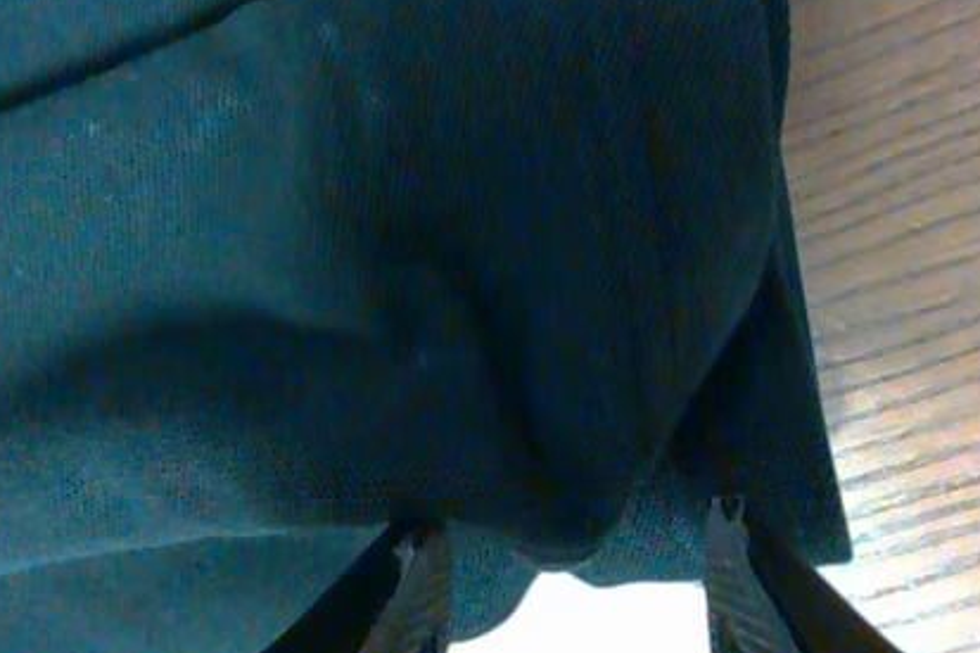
Question: Am I, at my fingertips, closer than 0.04m to the garment near (530, 328)? Write 1 for yes and 0 for no.
Answer: 1

